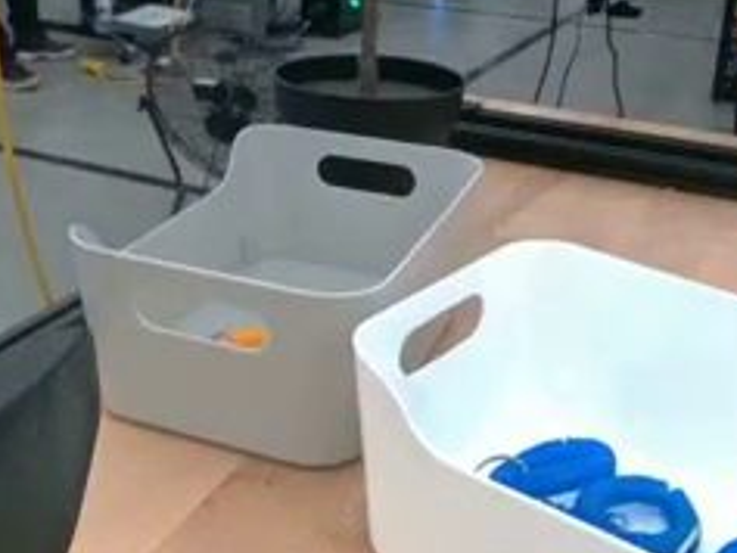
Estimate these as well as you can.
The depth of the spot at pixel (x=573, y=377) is 0.388 m.
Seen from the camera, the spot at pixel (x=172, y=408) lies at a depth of 0.402 m.
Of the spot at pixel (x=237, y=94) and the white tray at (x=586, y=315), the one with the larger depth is the spot at pixel (x=237, y=94).
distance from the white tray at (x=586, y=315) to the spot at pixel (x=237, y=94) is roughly 2.496 m
